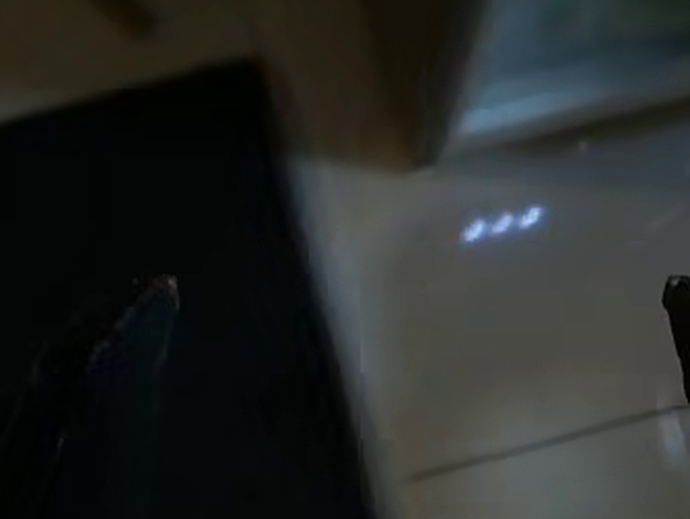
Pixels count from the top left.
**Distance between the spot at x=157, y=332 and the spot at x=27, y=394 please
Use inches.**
Around 0.9 in.

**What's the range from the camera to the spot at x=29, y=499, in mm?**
The camera is 70 mm from the spot at x=29, y=499.

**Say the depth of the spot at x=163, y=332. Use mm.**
The depth is 106 mm.

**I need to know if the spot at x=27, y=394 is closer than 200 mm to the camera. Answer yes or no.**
Yes.

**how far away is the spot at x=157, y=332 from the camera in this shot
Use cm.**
About 10.3 cm from the camera.

